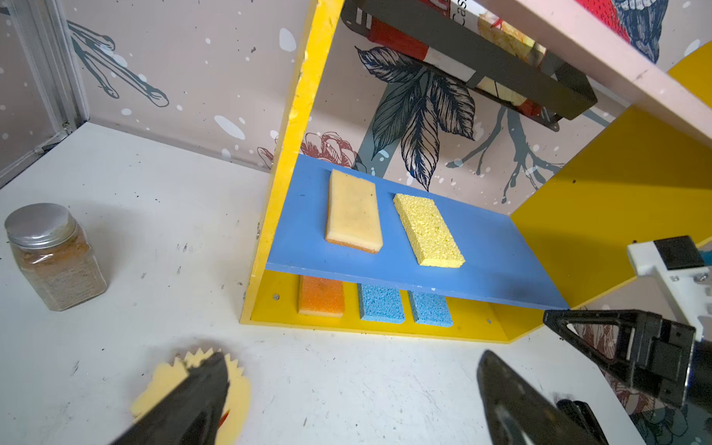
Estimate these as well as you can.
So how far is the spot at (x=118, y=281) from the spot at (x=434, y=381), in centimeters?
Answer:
46.9 centimeters
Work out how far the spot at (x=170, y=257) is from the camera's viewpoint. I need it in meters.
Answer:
0.373 meters
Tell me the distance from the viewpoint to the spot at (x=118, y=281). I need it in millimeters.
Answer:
329 millimeters
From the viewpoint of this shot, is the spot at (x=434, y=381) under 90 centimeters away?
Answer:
Yes
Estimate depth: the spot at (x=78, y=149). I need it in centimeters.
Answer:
41.7 centimeters
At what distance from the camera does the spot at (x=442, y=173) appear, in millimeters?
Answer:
677 millimeters
